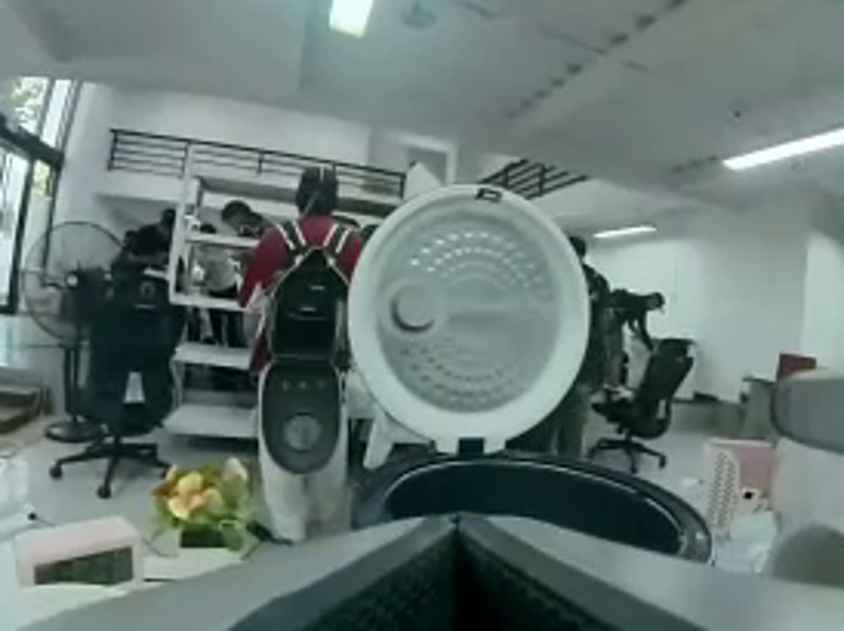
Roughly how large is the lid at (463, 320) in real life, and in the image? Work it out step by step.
Physical span ≈ 26.9 cm
Edge pixels: (380, 404), (556, 228)
Span in the image = √((556 - 380)² + (404 - 228)²) = 249 px
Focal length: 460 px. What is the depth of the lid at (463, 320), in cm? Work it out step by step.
Distance from the camera = focal length · physical span / span in the image = 460 · 26.9 / 249 = 49.7 cm
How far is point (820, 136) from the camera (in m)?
2.616
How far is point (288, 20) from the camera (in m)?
2.643
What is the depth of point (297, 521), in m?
1.944
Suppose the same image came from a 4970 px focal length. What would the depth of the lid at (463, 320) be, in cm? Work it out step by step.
Distance from the camera = focal length · physical span / span in the image = 4970 · 26.9 / 249 = 536.9 cm
